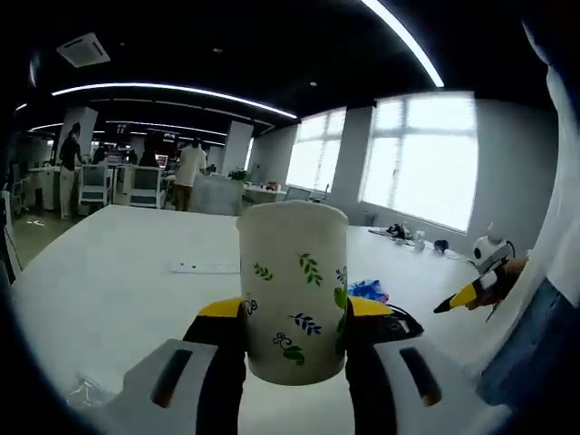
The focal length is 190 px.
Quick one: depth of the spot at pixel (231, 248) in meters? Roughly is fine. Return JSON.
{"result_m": 0.6}
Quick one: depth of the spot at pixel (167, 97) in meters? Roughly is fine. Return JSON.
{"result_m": 3.4}
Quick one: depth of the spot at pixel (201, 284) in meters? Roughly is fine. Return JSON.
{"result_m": 0.4}
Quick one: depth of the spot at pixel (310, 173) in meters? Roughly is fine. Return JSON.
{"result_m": 4.1}
